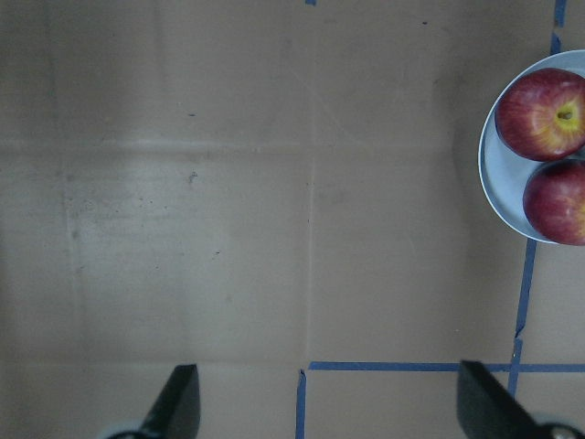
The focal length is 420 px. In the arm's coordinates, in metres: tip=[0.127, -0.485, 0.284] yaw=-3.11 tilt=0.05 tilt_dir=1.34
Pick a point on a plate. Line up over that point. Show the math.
Plate: pixel (497, 196)
Where the gripper would land: (310, 237)
Gap right in the picture ≈ 0.186 m
Gap up in the picture ≈ 0.041 m
Picture right, in the arm's axes = (cos(yaw), sin(yaw)) = (cos(-3.11), sin(-3.11)) = (-1.000, -0.032)
Picture up, in the arm's axes = (-sin(yaw), cos(yaw)) = (0.032, -1.000)
Move = gap right * picture right + gap up * picture up = 0.186 * (-1.000, -0.032) + 0.041 * (0.032, -1.000) = (-0.185, -0.047) m
Target = tip + move = (0.127, -0.485) + (-0.185, -0.047) = (-0.058, -0.532) m
Length of the move = sqrt((-0.185)^2 + (-0.047)^2) = 0.191 m
Lined up before the move (within 0.02 m)? 0.191 >= 0.02, so no
